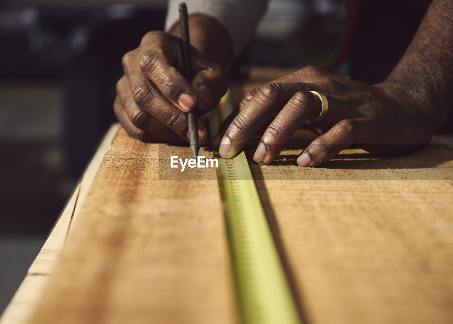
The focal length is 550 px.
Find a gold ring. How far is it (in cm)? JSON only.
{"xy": [322, 106], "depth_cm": 45.1}
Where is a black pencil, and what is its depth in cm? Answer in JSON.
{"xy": [188, 77], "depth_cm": 49.1}
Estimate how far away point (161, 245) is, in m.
0.340
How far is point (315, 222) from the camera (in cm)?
36.6
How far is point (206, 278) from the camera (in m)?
0.321
